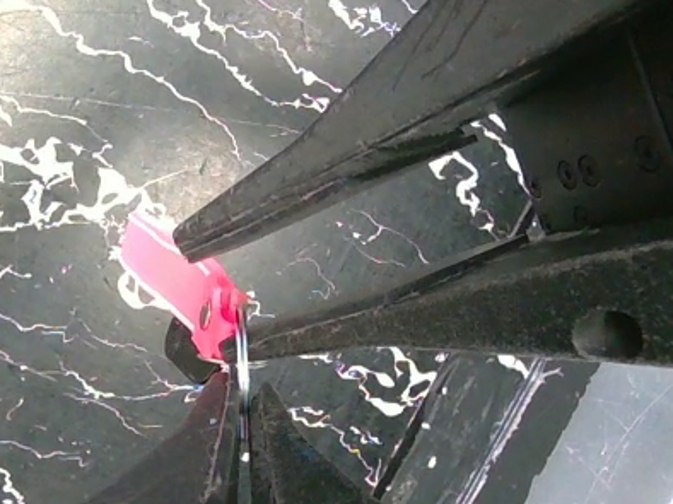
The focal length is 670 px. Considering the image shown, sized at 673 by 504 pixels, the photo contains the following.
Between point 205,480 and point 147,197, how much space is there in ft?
0.90

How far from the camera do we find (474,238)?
1.447 ft

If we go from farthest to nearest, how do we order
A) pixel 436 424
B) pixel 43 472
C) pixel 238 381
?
1. pixel 436 424
2. pixel 43 472
3. pixel 238 381

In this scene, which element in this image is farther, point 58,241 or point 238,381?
point 58,241

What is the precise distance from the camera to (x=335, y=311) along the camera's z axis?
125 millimetres

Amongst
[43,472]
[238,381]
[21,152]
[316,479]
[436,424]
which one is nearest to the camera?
[316,479]

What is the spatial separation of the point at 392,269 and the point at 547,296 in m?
0.31

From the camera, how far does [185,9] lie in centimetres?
33.6

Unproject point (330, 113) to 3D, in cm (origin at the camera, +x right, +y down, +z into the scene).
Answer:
(-0.1, -2.2, 11.2)

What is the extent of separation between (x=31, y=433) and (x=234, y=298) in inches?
9.08

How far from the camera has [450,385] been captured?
45.2 centimetres

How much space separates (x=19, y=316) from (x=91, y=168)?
0.08 meters

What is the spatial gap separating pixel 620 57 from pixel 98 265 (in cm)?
27.9

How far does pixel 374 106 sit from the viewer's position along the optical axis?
4.19 inches

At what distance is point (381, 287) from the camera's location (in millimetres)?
127

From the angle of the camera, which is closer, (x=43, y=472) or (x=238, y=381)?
(x=238, y=381)

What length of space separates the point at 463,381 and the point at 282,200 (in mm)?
362

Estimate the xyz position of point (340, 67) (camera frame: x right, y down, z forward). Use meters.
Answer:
(0.001, -0.101, 0.380)

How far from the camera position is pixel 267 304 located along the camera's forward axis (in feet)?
1.25

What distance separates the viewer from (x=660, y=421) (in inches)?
21.92

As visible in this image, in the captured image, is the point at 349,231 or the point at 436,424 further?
the point at 436,424

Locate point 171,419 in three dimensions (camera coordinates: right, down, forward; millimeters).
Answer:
(-92, 94, 363)

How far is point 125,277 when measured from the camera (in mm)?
340
